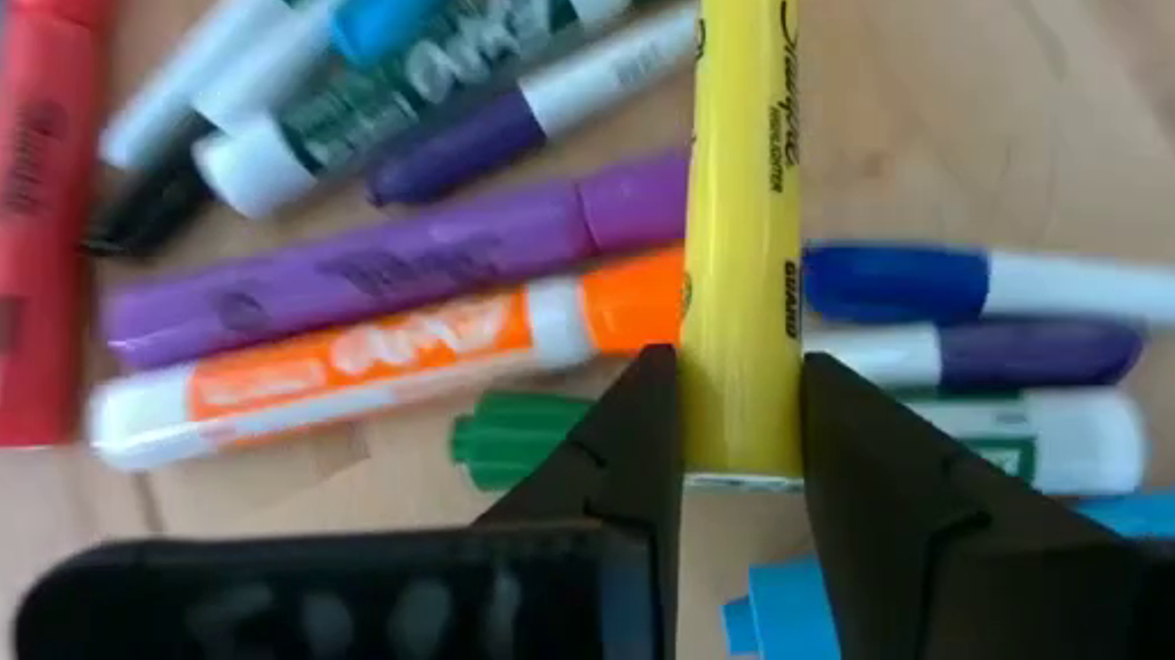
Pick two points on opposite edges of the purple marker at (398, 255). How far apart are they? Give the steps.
Actual size ≈ 1.6 cm
Edges: (390, 223), (411, 305)
Apparent size = √((411 − 390)² + (305 − 223)²) = 85 px
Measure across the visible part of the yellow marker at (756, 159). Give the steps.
Actual size ≈ 1.6 cm
Edges: (695, 159), (798, 159)
Apparent size = 798 − 695 = 103 px
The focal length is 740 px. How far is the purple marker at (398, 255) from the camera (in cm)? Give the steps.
Distance = focal length × actual size / apparent size = 740 × 1.6 / 85 = 13.9 cm
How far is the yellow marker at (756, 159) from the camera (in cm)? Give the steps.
Distance = focal length × actual size / apparent size = 740 × 1.6 / 103 = 11.5 cm
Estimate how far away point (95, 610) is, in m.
0.036
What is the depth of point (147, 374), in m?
0.140
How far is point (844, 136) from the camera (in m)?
0.158
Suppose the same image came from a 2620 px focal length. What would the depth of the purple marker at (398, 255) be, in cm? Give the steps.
Distance = focal length × actual size / apparent size = 2620 × 1.6 / 85 = 49.3 cm
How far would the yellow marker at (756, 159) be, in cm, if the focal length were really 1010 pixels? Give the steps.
Distance = focal length × actual size / apparent size = 1010 × 1.6 / 103 = 15.7 cm
